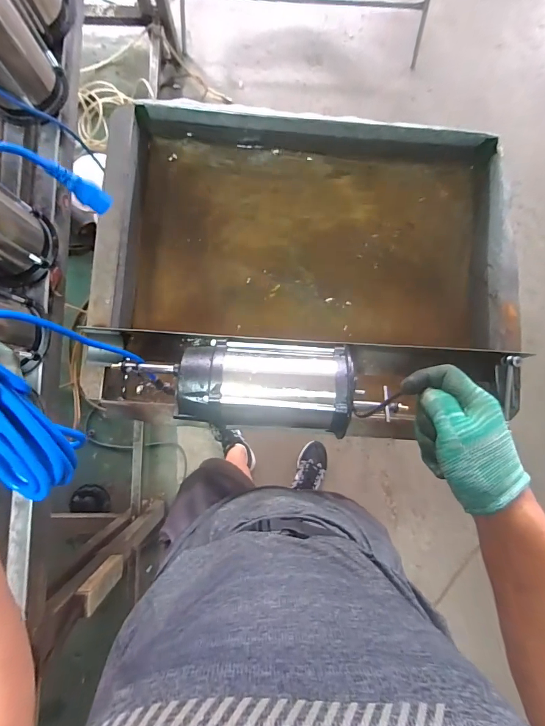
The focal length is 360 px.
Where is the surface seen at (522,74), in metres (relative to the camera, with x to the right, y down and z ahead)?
(0.999, -1.153, 1.432)

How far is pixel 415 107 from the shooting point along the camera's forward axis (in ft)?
4.873

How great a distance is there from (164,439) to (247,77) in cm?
149.0

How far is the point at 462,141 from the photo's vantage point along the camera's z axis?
70.1 cm

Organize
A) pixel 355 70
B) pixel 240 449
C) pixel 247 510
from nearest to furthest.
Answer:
pixel 247 510 < pixel 240 449 < pixel 355 70

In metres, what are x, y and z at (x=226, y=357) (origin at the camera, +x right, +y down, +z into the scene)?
(-0.066, -0.008, 0.528)

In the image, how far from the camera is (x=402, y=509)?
1375mm

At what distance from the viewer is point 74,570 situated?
32.66 inches

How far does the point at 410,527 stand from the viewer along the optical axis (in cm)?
135.7

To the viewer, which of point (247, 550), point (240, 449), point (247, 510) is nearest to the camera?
point (247, 550)

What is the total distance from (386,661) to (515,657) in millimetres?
180

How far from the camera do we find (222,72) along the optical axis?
1.485 meters

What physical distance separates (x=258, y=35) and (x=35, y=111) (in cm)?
131.7

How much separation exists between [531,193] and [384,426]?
57.92 inches

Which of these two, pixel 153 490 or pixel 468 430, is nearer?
pixel 468 430

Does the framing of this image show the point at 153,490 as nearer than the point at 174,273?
No

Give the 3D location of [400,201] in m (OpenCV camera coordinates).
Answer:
(0.291, -0.368, 0.825)

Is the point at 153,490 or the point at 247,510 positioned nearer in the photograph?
the point at 247,510

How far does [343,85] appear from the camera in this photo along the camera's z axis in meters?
1.471

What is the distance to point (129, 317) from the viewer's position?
0.730 metres

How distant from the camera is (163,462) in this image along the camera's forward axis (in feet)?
4.539

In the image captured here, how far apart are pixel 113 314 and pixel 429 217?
735 mm

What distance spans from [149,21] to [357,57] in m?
0.805
